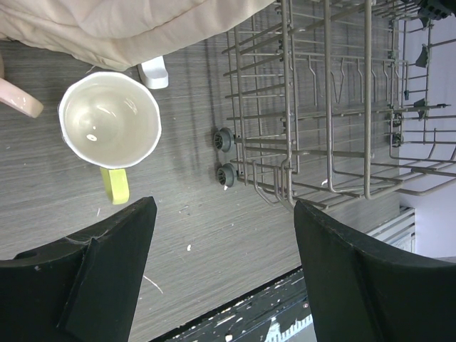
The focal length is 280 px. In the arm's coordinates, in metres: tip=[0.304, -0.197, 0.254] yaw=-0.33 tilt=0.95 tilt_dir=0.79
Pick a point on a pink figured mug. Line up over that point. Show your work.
Pink figured mug: at (13, 96)
Going straight down, the gripper lands at: (126, 174)
Error right in the image ≈ -0.105 m
Error up in the image ≈ 0.072 m
Image right, in the arm's axes = (cos(yaw), sin(yaw)) = (cos(-0.33), sin(-0.33)) = (0.946, -0.324)
Image up, in the arm's axes = (-sin(yaw), cos(yaw)) = (0.324, 0.946)
Move = error right × image right + error up × image up = -0.105 × (0.946, -0.324) + 0.072 × (0.324, 0.946) = (-0.076, 0.102) m
Goal = tip + move = (0.304, -0.197) + (-0.076, 0.102) = (0.228, -0.095) m
Length of the move = √((-0.076)² + 0.102²) = 0.127 m
Already lined up (within 0.02 m)? 0.127 ≥ 0.02, so no
